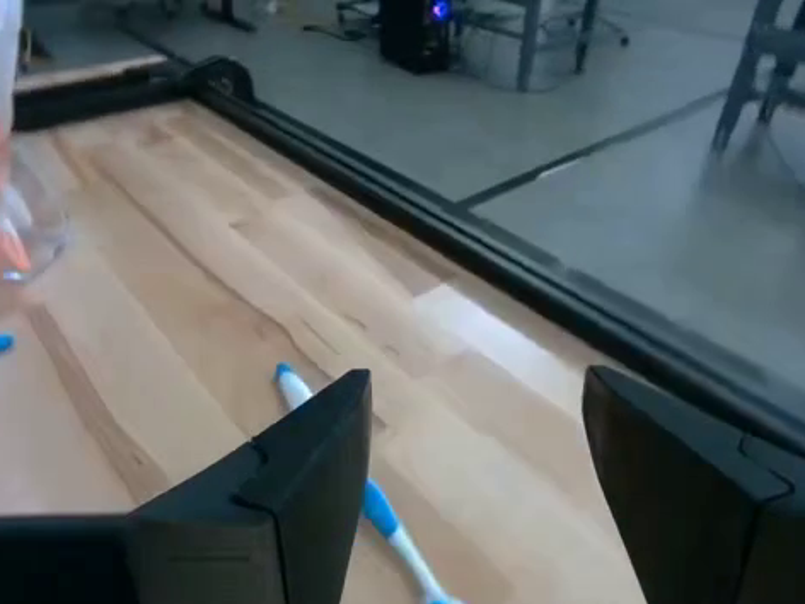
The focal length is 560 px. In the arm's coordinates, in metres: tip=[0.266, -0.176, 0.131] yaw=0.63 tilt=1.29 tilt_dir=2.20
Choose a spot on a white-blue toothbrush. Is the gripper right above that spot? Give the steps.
White-blue toothbrush: at (381, 521)
Spot straight below the gripper: below the picture
Error right in the picture ≈ -0.032 m
Error up in the picture ≈ 0.056 m
Picture right, in the arm's axes = (cos(yaw), sin(yaw)) = (cos(0.63), sin(0.63)) = (0.808, 0.589)
Picture up, in the arm's axes = (-sin(yaw), cos(yaw)) = (-0.589, 0.808)
Move = error right × picture right + error up × picture up = -0.032 × (0.808, 0.589) + 0.056 × (-0.589, 0.808) = (-0.059, 0.026) m
Target = tip + move = (0.266, -0.176) + (-0.059, 0.026) = (0.207, -0.150) m
Distance to move = √((-0.059)² + 0.026²) = 0.064 m
Lined up (within 0.02 m)? 0.064 ≥ 0.02, so no
